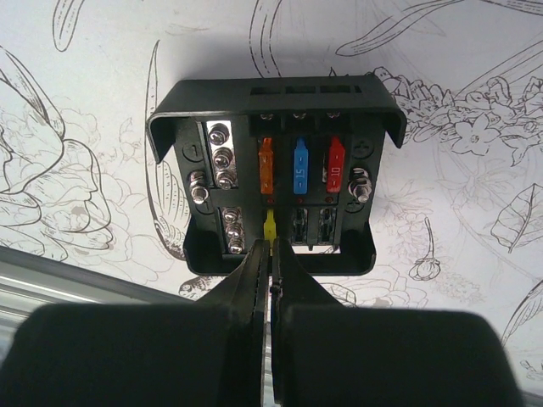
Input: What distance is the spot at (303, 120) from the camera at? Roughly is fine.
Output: Looks like 0.12 metres.
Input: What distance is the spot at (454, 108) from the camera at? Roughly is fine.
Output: Looks like 0.14 metres.
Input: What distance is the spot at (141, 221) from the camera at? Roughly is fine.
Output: Looks like 0.19 metres.
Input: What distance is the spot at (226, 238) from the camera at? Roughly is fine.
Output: Looks like 0.16 metres.
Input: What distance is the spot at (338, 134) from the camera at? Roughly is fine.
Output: Looks like 0.12 metres.
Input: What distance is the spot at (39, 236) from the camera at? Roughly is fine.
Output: Looks like 0.20 metres.
